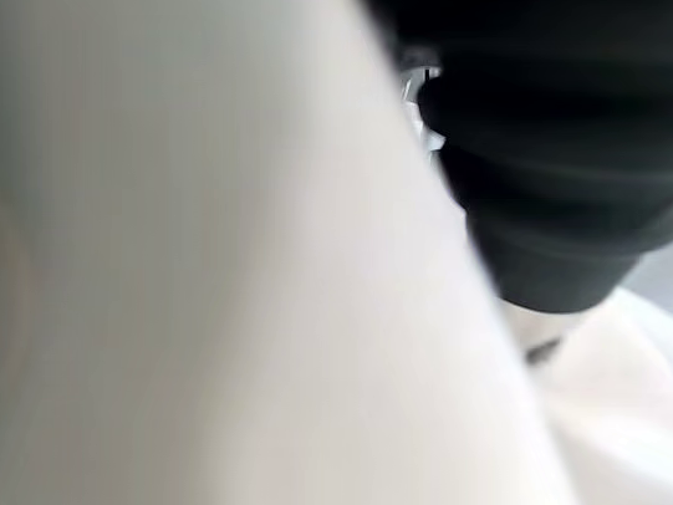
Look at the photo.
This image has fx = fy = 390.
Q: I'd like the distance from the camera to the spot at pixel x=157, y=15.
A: Maybe 9.7cm.
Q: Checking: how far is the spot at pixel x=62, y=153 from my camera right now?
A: It's roughly 13.1cm from the lens.
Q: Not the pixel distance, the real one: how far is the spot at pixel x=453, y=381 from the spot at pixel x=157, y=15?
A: 11.1cm or so.
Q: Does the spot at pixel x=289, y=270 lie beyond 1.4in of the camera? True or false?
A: true
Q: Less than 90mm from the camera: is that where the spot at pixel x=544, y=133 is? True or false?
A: true
